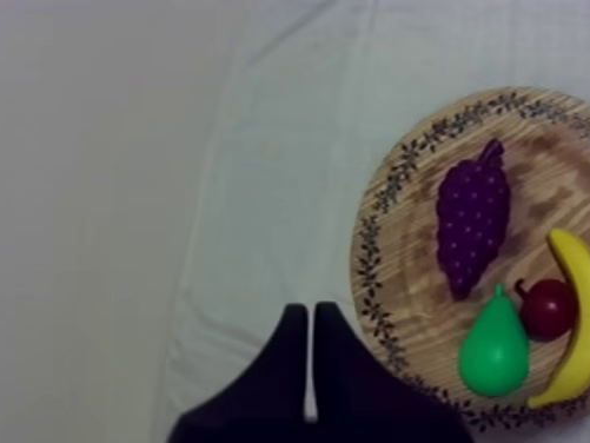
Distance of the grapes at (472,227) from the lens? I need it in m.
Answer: It's 0.368 m away.
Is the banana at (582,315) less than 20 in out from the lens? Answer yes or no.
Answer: yes
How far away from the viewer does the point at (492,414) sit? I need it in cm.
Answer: The camera is 36.4 cm from the point at (492,414).
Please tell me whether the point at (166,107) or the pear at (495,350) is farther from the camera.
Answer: The point at (166,107) is more distant.
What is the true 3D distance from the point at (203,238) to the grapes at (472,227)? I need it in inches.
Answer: Roughly 14.1 in in a straight line.
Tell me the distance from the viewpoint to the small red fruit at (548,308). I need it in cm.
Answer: The camera is 32.6 cm from the small red fruit at (548,308).
